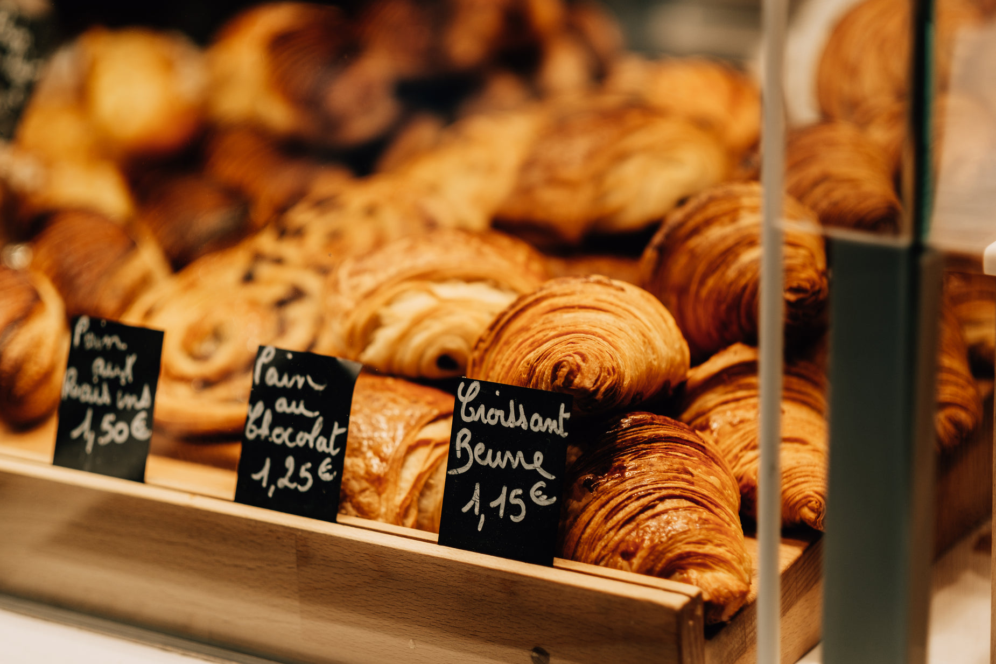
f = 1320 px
Query: How much is the width of the chocolate filled pastry located at (610, 170)? Roughly is fine.
Result: 7 cm
Query: Let me know the length of the black chalkboard price tag located at (505, 472). Roughly is fine.
Result: 7 cm
Query: Test: the black chalkboard price tag located at (505, 472) width greater than 2.3 cm? Yes or no?
Result: yes
Query: Tell me the distance between the glazed pastry crust located at (584, 345) and the black chalkboard price tag located at (505, 472). Roughly is fine.
Result: 6 cm
Query: Could you estimate how far the chocolate filled pastry located at (610, 170) is from the camera? Roughly is fine.
Result: 70 cm
